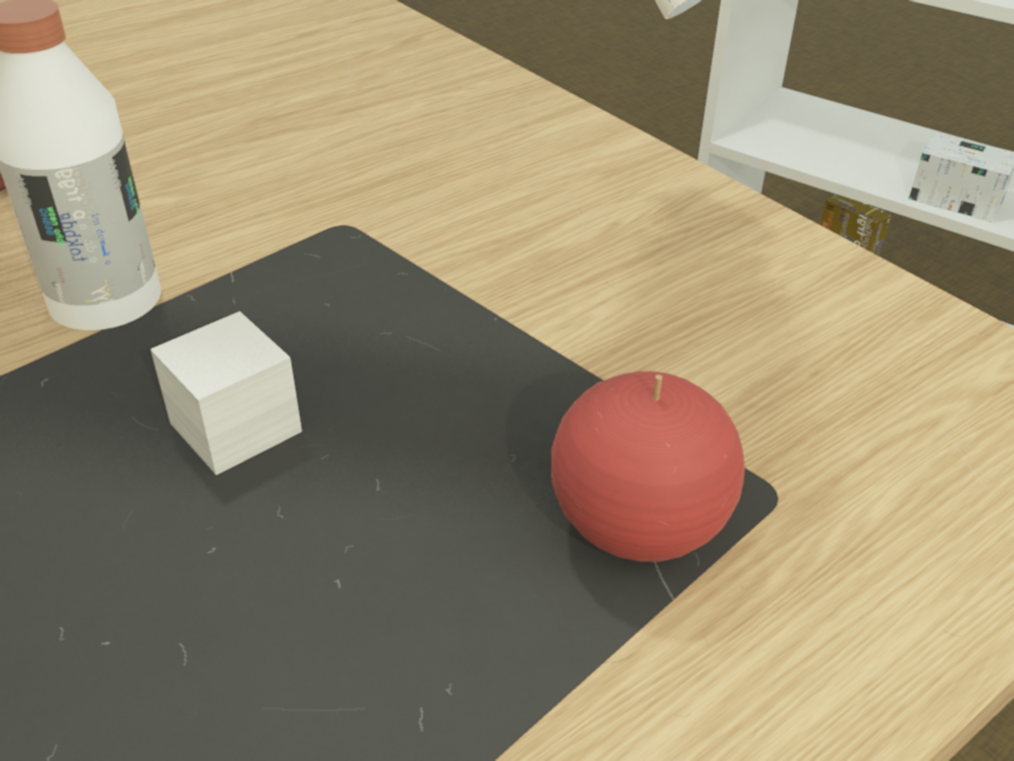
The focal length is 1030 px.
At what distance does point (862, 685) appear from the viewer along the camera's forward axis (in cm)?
36.4

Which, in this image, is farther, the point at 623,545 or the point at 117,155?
the point at 117,155

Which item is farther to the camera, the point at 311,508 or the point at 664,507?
the point at 311,508

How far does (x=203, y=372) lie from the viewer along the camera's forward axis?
0.42 meters

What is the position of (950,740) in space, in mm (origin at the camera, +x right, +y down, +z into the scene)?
(151, 123, 351)

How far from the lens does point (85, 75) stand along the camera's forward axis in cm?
46.0

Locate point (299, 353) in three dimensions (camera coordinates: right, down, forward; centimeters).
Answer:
(-10.2, -1.3, 50.3)

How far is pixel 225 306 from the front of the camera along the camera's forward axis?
0.53 m

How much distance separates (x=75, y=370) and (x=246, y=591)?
169 mm

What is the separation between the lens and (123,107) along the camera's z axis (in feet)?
2.33

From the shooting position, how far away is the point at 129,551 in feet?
1.33

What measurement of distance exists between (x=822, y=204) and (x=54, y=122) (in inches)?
68.65

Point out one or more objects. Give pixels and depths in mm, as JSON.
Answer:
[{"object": "bottle", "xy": [70, 176], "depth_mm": 463}]

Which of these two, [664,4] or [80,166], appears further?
[664,4]

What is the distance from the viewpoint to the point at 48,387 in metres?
0.48

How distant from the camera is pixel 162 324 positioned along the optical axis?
520 millimetres

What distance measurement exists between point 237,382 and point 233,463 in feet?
0.14

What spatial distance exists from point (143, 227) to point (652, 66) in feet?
7.01
